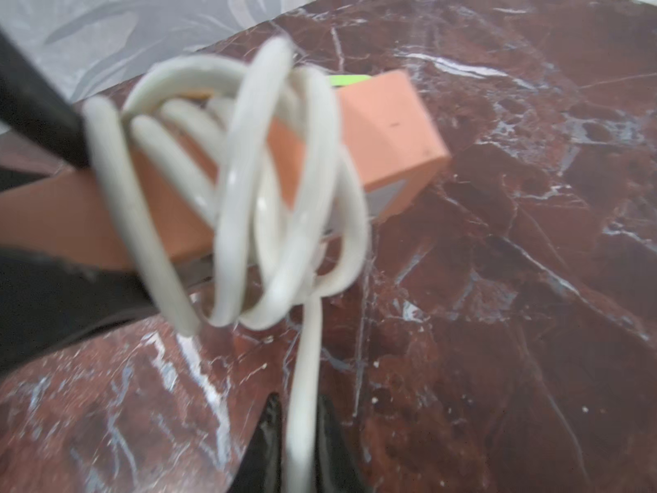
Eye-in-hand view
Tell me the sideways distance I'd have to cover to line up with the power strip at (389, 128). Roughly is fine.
Right 1 in.
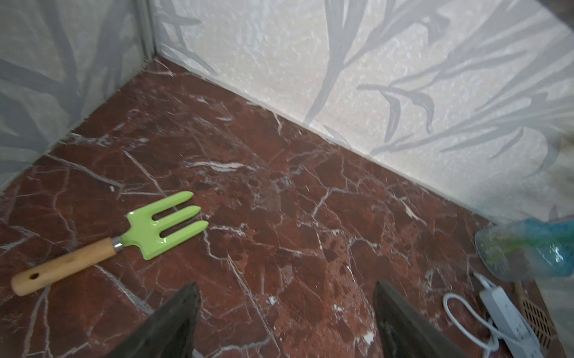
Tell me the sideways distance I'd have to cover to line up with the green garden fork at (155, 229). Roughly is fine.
Left 7 in.
